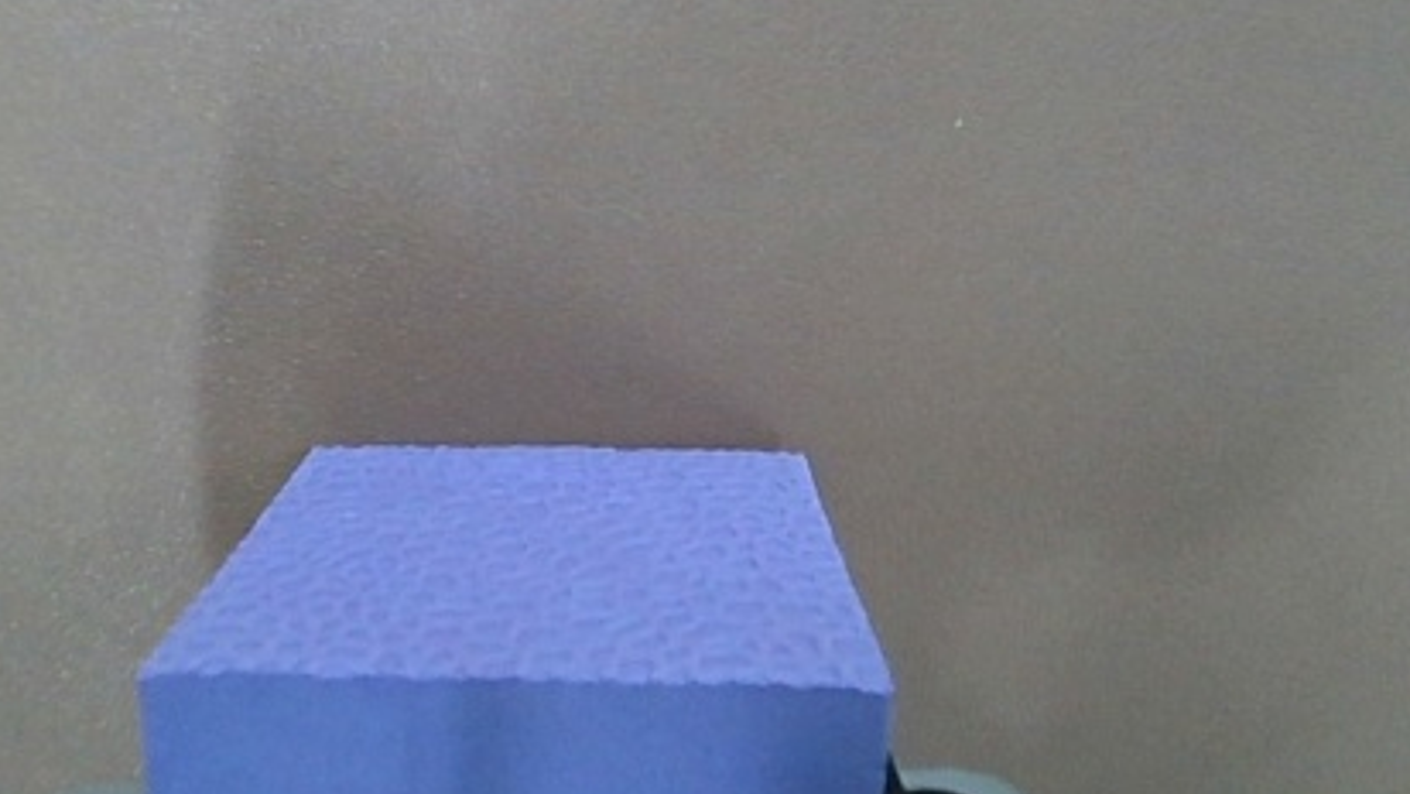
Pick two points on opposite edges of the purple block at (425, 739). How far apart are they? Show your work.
Real size ≈ 5.9 cm
Edges: (145, 739), (888, 739)
Size in the image = 888 - 145 = 743 px
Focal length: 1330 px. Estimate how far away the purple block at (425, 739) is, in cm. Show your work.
Depth = focal length * real size / size in the image = 1330 * 5.9 / 743 = 10.6 cm
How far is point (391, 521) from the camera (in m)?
0.136
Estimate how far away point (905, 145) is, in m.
0.162
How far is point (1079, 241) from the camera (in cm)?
16.4
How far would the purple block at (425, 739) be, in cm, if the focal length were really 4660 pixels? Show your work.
Depth = focal length * real size / size in the image = 4660 * 5.9 / 743 = 37.0 cm
